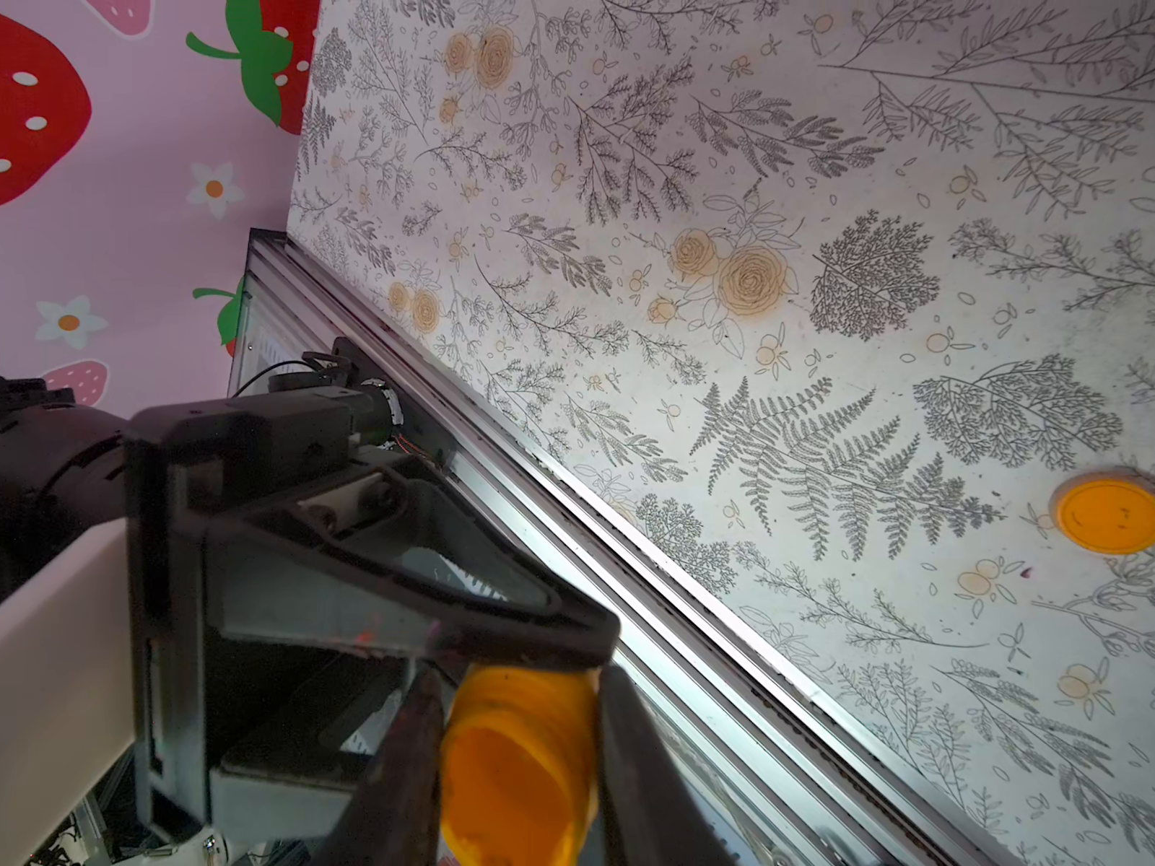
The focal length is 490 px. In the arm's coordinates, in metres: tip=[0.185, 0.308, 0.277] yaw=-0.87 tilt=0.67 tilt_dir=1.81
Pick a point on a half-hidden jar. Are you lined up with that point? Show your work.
Half-hidden jar: pixel (517, 766)
Going straight down, the gripper lands at: (519, 701)
Offset right in the picture ≈ 0.008 m
Offset up in the picture ≈ 0.001 m
Picture right, in the arm's axes = (cos(yaw), sin(yaw)) = (cos(-0.87), sin(-0.87)) = (0.645, -0.764)
Picture up, in the arm's axes = (-sin(yaw), cos(yaw)) = (0.764, 0.645)
Move = offset right * picture right + offset up * picture up = 0.008 * (0.645, -0.764) + 0.001 * (0.764, 0.645) = (0.006, -0.005) m
New position = tip + move = (0.185, 0.308) + (0.006, -0.005) = (0.191, 0.303) m
Distance to move = sqrt(0.006^2 + (-0.005)^2) = 0.008 m
Lined up (within 0.02 m)? 0.008 < 0.02, so yes
